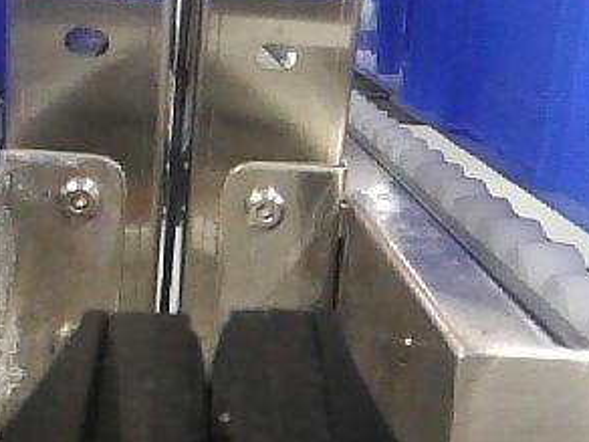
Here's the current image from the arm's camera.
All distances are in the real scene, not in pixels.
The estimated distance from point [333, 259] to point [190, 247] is 5 cm.
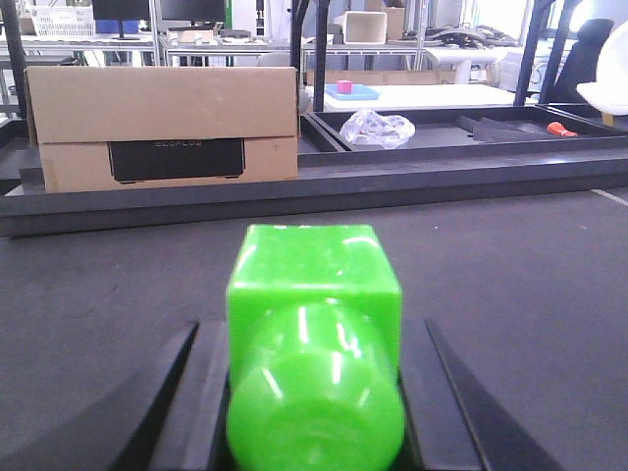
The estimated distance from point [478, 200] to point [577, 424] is 61 cm.
